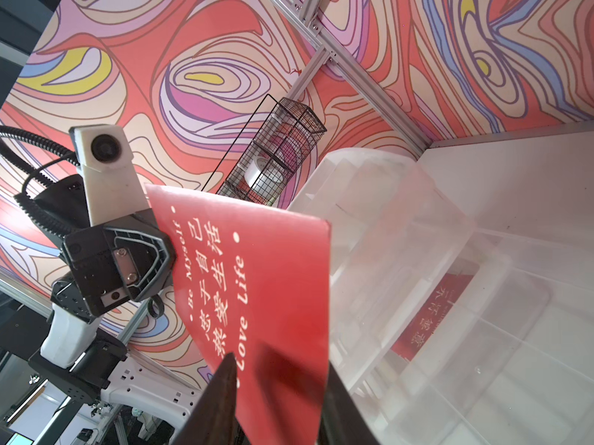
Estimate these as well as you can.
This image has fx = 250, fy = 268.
**how far left or right do the fingers have to go to be in line with the red card seen at column 251, row 267
Answer in centimetres. Format: JSON Positive means right.**
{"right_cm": -0.9}

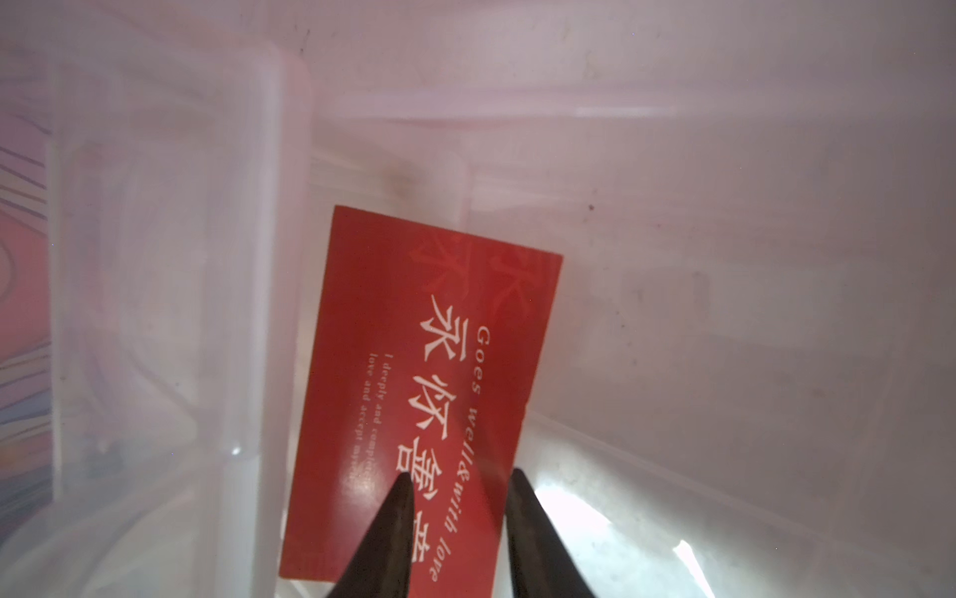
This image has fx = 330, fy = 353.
**how far left or right do the fingers have to go to be in line with the red card
Answer in centimetres. Format: JSON Use signs: + is right.**
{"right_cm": -0.8}

